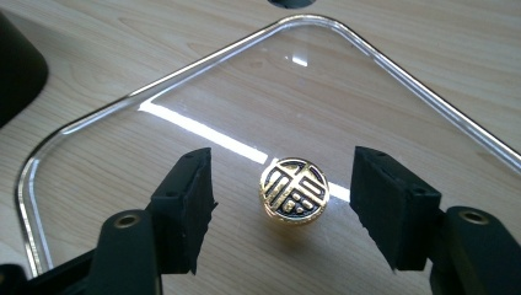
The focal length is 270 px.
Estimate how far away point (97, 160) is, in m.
0.17
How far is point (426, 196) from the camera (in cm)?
6.7
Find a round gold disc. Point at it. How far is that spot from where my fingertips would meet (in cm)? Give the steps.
Where the fingertips would meet: pixel (281, 163), depth ≈ 11.2 cm
Round gold disc: pixel (294, 193), depth ≈ 12.5 cm
Ahead = object depth - fingertip depth = 12.5 - 11.2 = 1.3 cm
Right of the fingertips ≈ 0.7 cm
Down from the fingertips ≈ 1.5 cm
Total distance = sqrt(ahead^2 + right^2 + down^2) = sqrt(1.3^2 + 0.7^2 + 1.5^2) = 2.1 cm
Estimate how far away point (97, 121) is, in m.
0.18
